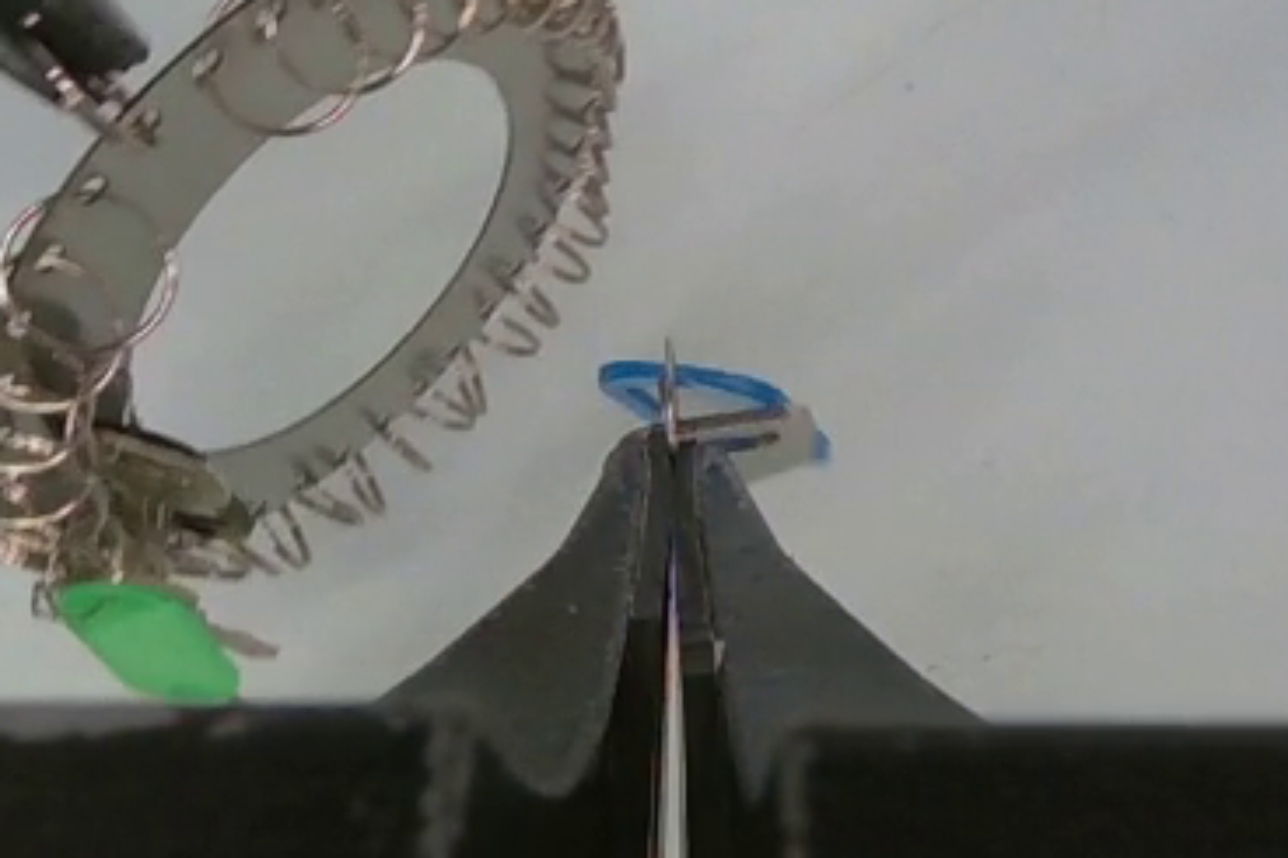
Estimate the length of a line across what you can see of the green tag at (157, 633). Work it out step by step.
Actual span ≈ 1.8 cm
Edge pixels: (119, 677), (183, 603)
Apparent span = sqrt((183 - 119)^2 + (677 - 603)^2) = 98 px
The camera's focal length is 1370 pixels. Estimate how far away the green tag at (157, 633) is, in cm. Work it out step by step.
Depth = focal length * actual span / apparent span = 1370 * 1.8 / 98 = 25.2 cm
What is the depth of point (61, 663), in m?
0.379
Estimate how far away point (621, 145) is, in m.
0.472
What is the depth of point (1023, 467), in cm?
43.3
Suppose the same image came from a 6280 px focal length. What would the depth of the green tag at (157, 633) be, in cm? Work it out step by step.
Depth = focal length * actual span / apparent span = 6280 * 1.8 / 98 = 115.3 cm
